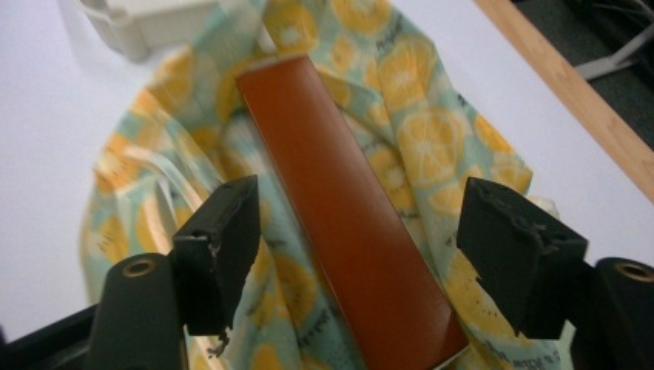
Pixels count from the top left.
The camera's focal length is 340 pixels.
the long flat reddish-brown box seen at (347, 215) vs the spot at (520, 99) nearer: long flat reddish-brown box seen at (347, 215)
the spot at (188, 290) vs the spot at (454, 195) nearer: spot at (188, 290)
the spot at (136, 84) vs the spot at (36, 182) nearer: spot at (36, 182)
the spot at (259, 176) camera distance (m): 0.232
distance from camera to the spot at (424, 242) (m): 0.226
